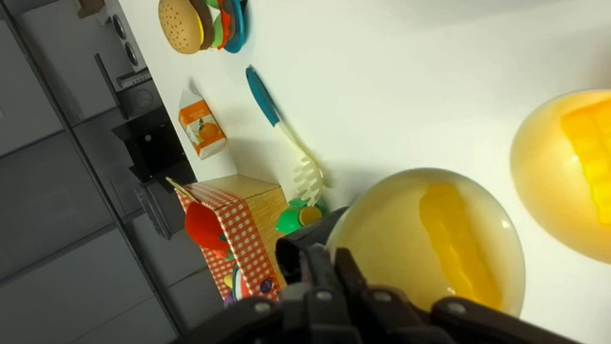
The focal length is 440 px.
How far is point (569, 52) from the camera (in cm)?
20.7
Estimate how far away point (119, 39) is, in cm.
251.3
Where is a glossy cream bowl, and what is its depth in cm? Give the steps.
Position in the image: (425, 231)
Edges: (355, 202), (524, 280)
Apparent size = sqrt((524 - 355)**2 + (280 - 202)**2) = 186 px
True size ~ 6.8 cm
Depth = focal length * true size / apparent size = 440 * 6.8 / 186 = 16.1 cm
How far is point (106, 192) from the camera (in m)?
2.714
